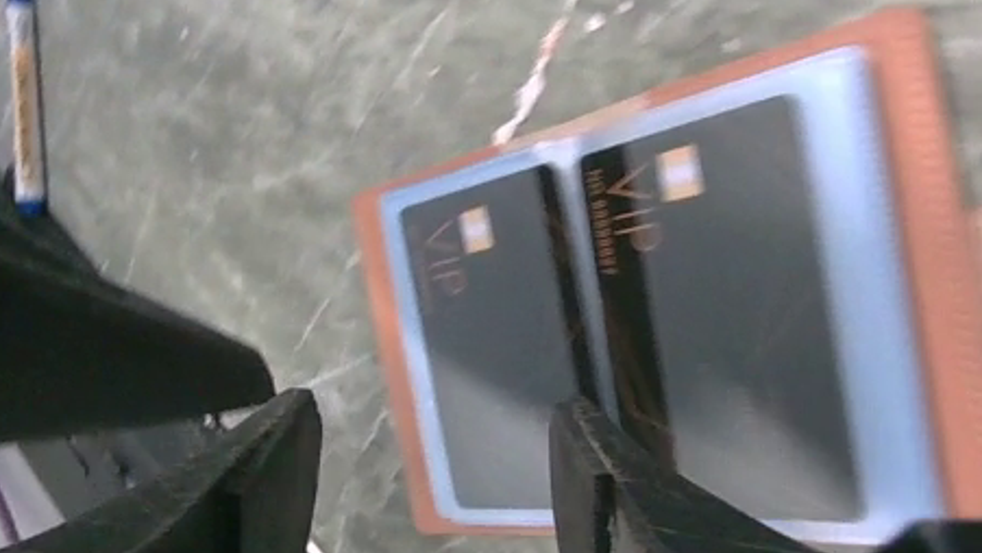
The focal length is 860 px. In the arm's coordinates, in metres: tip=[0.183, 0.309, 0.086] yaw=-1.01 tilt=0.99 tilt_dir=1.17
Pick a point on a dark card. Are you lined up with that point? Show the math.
Dark card: pixel (704, 231)
Going straight down, the gripper lands at: (641, 348)
Gap right in the picture ≈ 0.013 m
Gap up in the picture ≈ 0.028 m
Picture right, in the arm's axes = (cos(yaw), sin(yaw)) = (cos(-1.01), sin(-1.01)) = (0.532, -0.847)
Picture up, in the arm's axes = (-sin(yaw), cos(yaw)) = (0.847, 0.532)
Move = gap right × picture right + gap up × picture up = 0.013 × (0.532, -0.847) + 0.028 × (0.847, 0.532) = (0.031, 0.004) m
Target = tip + move = (0.183, 0.309) + (0.031, 0.004) = (0.214, 0.313) m
Distance to move = √(0.031² + 0.004²) = 0.031 m
Lined up (within 0.02 m)? 0.031 ≥ 0.02, so no
